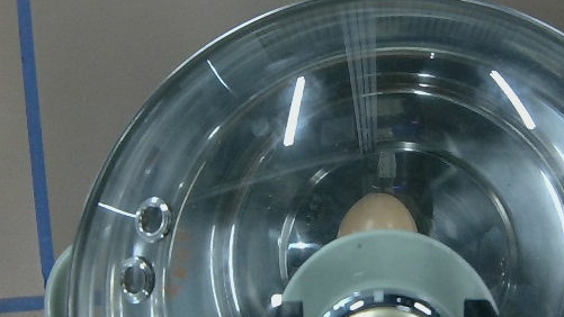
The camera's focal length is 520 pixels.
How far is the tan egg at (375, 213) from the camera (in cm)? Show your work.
Actual size ≈ 3.2 cm
Edges: (344, 216), (408, 211)
Size in the image = √((408 − 344)² + (216 − 211)²) = 64 px
Distance = focal length × actual size ÷ size in the image = 520 × 3.2 ÷ 64 = 26.0 cm
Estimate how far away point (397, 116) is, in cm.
26.3
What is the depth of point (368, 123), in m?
0.266
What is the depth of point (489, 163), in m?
0.271
